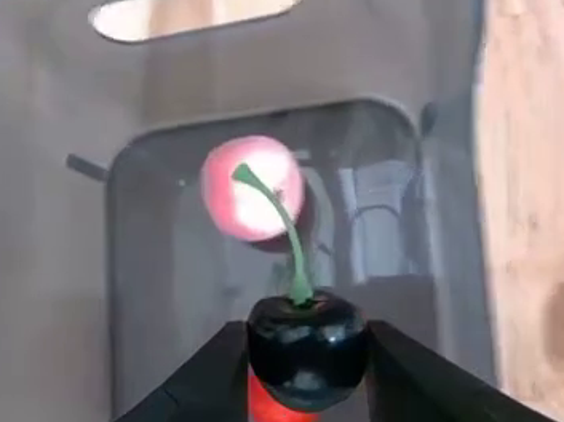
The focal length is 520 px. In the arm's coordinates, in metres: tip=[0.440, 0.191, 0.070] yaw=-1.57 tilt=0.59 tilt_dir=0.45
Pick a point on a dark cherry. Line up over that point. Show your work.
Dark cherry: pixel (304, 346)
Spot straight below the gripper: (314, 342)
Error right in the image ~ 0.001 m
Error up in the image ~ -0.001 m
Image right, in the arm's axes = (cos(yaw), sin(yaw)) = (cos(-1.57), sin(-1.57)) = (0.001, -1.000)
Image up, in the arm's axes = (-sin(yaw), cos(yaw)) = (1.000, 0.001)
Move = error right * image right + error up * image up = 0.001 * (0.001, -1.000) + (-0.001) * (1.000, 0.001) = (-0.001, -0.001) m
Goal = tip + move = (0.440, 0.191) + (-0.001, -0.001) = (0.439, 0.190) m
Distance to move = sqrt((-0.001)**2 + (-0.001)**2) = 0.001 m
Lined up to begin with (within 0.02 m)? 0.001 < 0.02, so yes
